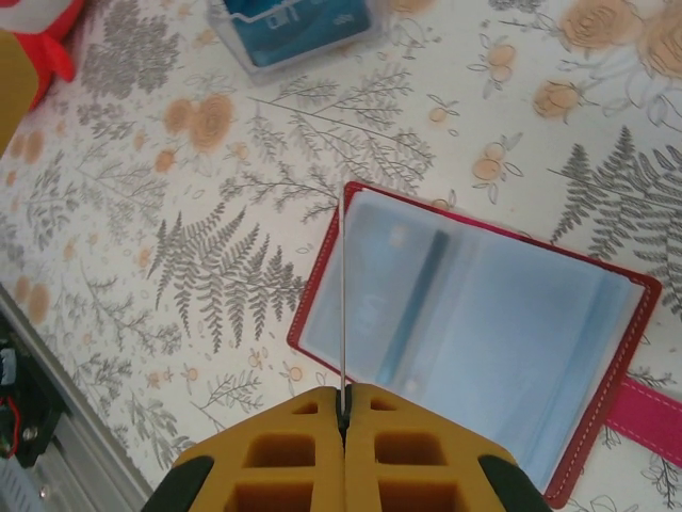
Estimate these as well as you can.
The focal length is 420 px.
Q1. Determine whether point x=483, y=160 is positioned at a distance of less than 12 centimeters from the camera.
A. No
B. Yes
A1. A

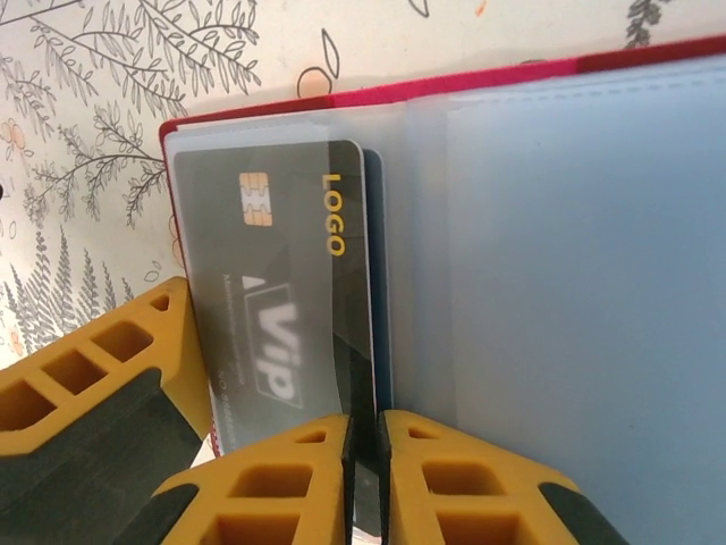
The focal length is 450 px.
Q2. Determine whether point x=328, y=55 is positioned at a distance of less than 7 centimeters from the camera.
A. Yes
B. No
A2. B

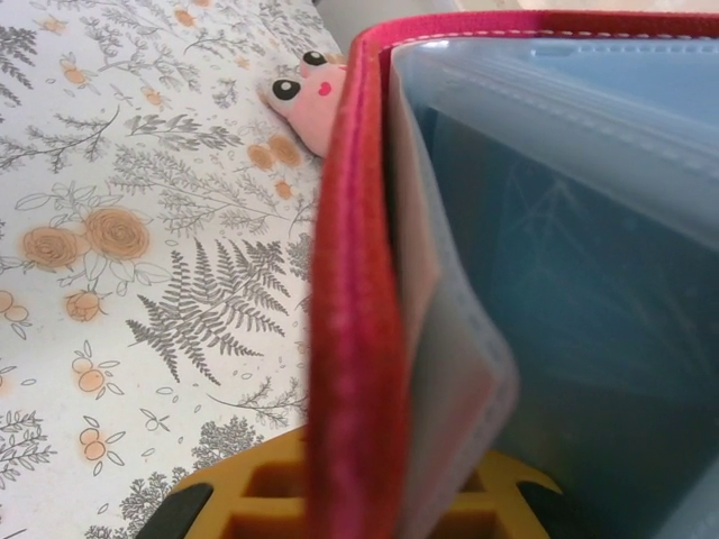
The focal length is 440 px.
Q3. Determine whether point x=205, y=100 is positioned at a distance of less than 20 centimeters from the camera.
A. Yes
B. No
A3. B

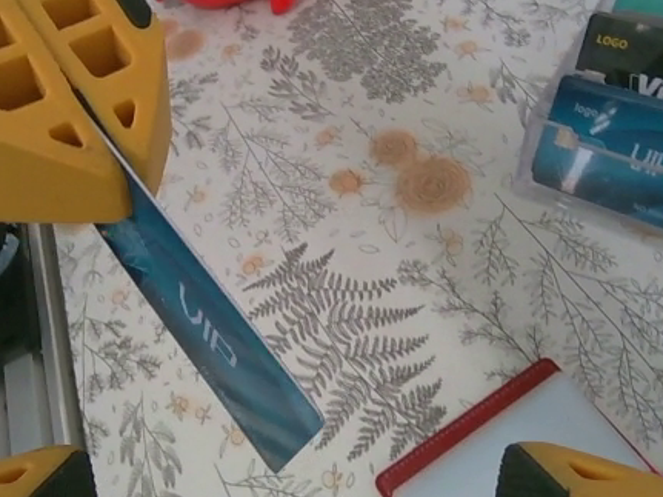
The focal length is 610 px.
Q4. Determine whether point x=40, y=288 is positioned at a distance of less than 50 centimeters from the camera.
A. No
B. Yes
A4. B

